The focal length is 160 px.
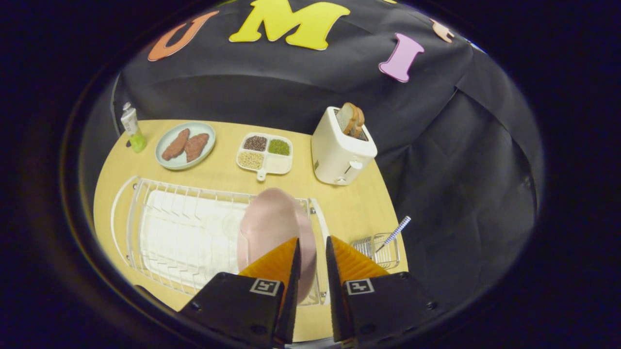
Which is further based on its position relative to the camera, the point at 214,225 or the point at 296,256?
the point at 214,225

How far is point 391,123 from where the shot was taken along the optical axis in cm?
66.9

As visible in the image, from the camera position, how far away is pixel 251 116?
21.55 inches

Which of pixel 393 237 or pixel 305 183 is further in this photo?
pixel 305 183

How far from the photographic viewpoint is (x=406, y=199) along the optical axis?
0.819 m

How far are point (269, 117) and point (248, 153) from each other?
242mm

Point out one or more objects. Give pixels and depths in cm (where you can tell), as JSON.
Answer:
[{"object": "white wire dish rack", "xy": [160, 232]}, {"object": "pink plate", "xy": [271, 225]}, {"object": "blue-and-white checked handle", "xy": [398, 230], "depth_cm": 28.3}, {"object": "wooden table", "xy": [349, 203], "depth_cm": 47.6}, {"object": "small wire basket", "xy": [373, 253]}, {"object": "small bottle", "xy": [132, 127]}]

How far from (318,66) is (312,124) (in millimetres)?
296

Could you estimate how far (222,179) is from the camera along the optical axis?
1.187ft

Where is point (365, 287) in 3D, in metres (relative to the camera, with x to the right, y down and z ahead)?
(0.027, 0.068, 0.061)

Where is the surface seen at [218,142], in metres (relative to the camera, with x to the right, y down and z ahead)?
(-0.321, -0.136, 0.434)

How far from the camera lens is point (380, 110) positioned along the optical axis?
1.985 feet

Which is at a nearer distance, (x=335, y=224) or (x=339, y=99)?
(x=335, y=224)

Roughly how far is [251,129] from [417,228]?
1007 mm

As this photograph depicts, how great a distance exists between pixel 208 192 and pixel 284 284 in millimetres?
338

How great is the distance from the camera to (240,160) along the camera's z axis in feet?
1.353

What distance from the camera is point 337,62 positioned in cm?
39.4

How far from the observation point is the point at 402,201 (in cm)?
84.3
